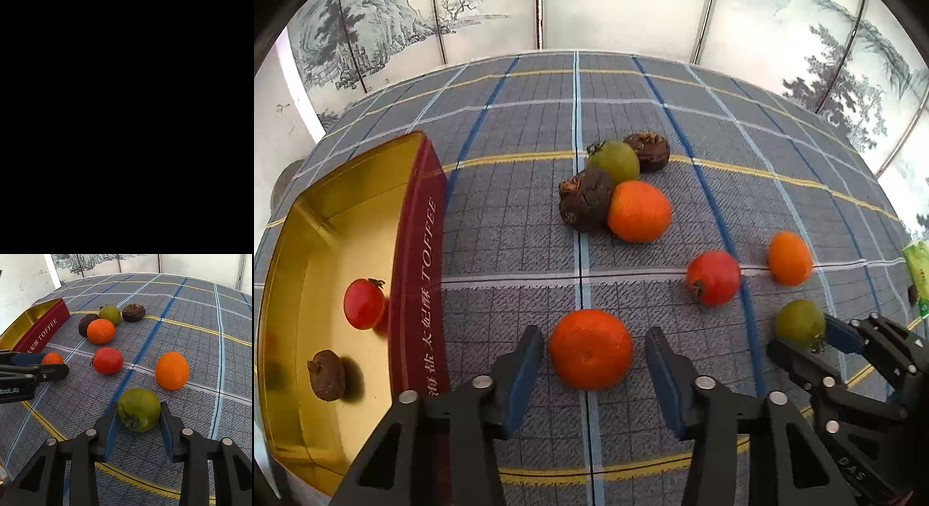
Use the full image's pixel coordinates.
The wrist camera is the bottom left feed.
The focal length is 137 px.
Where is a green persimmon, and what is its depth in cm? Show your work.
Position in the image: (138, 409)
Edges: (116, 410), (160, 410)
Apparent span = 160 - 116 = 44 px
Physical span ~ 3.3 cm
Distance = focal length * physical span / apparent span = 137 * 3.3 / 44 = 10.3 cm
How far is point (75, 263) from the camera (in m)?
1.023
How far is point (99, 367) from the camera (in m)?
0.145
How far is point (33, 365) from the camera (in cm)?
10.7
